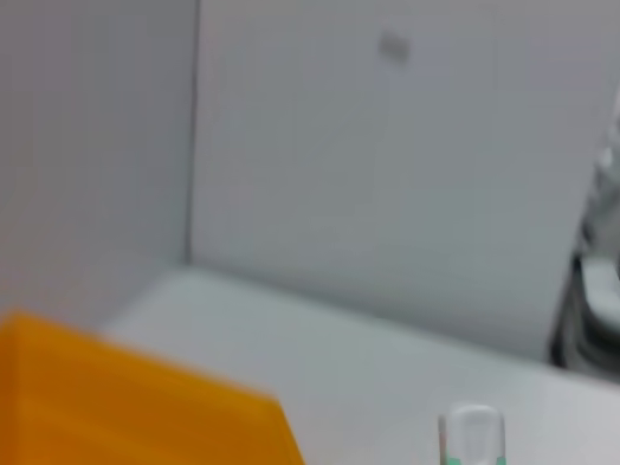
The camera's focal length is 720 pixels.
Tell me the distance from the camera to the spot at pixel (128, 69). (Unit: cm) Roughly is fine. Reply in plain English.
62 centimeters, roughly.
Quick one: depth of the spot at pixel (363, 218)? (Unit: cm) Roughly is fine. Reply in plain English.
That's 77 centimeters.
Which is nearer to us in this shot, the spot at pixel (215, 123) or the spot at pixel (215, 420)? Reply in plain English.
That's the spot at pixel (215, 420).
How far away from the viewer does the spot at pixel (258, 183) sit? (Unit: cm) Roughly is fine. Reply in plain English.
Maybe 78 centimeters.
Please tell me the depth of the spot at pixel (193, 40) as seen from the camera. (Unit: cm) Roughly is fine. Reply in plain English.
The camera is 73 centimeters from the spot at pixel (193, 40).
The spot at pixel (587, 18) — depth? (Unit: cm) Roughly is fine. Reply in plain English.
The spot at pixel (587, 18) sits about 65 centimeters away.
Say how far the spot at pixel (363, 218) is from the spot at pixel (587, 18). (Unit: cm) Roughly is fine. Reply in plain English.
About 28 centimeters, straight-line.
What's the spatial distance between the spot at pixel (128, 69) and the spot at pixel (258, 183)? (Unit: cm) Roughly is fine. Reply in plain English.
It comes to 21 centimeters.
